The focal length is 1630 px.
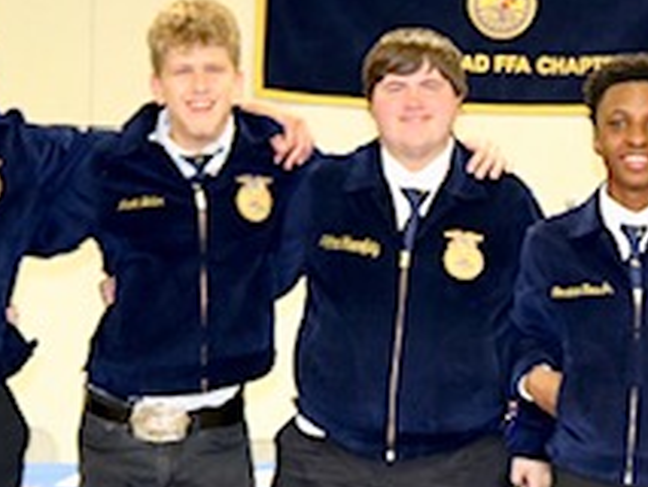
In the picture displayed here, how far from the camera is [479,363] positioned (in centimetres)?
283

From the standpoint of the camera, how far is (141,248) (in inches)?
116

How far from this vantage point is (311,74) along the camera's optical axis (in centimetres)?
532

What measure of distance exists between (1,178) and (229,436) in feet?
1.96

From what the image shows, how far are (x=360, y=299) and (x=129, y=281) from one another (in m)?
0.42

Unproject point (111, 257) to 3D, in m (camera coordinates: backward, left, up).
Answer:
(-2.98, 0.37, -0.03)

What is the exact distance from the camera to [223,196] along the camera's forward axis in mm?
2938

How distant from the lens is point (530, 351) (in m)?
2.81

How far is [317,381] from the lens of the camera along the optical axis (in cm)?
286

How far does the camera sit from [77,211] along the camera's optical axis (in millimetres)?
3029

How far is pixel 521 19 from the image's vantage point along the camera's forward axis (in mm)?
5266

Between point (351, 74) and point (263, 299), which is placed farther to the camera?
point (351, 74)

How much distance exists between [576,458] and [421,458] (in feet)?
0.91

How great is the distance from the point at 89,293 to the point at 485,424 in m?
2.89

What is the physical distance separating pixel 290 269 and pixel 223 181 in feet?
0.66

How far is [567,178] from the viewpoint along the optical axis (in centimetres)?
545

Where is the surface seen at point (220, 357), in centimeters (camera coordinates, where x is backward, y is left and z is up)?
(-292, 18, -20)

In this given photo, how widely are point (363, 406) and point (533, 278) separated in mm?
366

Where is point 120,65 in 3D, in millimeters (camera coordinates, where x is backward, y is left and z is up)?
(-5514, 652, 573)
